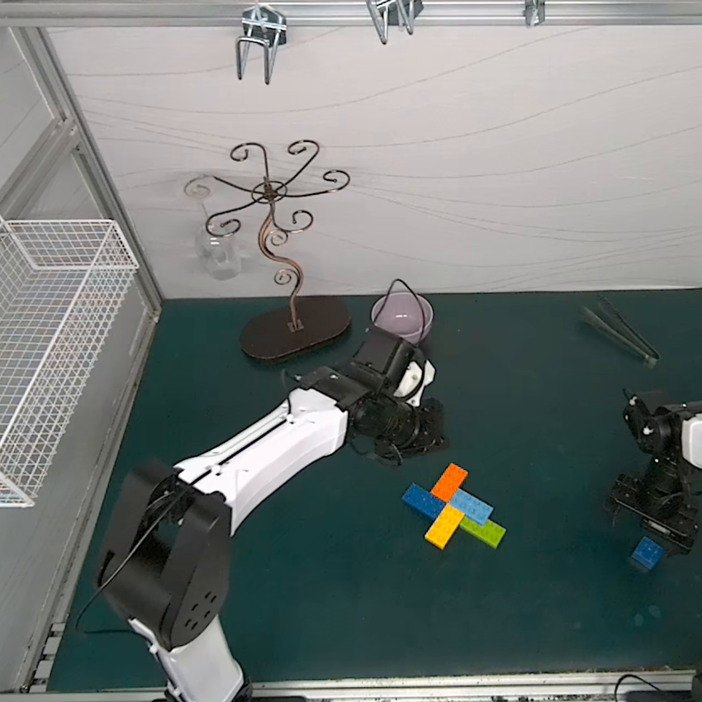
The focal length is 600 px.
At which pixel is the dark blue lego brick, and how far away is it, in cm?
(415, 495), 94.4 cm
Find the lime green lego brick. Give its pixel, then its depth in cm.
(492, 534), 91.0 cm
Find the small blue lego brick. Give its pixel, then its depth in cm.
(647, 552), 88.6 cm
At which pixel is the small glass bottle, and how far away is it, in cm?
(220, 254), 99.6 cm
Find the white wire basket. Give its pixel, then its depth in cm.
(34, 310), 77.7 cm
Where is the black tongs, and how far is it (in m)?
(634, 343), 1.154 m
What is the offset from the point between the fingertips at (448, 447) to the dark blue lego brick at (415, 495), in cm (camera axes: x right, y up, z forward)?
-4.8, -8.8, 7.9
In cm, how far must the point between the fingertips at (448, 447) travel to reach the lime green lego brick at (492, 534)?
16.2
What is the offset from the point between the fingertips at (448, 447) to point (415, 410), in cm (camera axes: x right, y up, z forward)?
-4.8, 6.0, -7.1
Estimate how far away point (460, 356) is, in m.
1.184
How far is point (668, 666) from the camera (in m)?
0.804
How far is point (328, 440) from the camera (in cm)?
61.3
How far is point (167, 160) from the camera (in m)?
1.000
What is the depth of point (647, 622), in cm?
84.3
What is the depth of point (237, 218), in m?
0.884
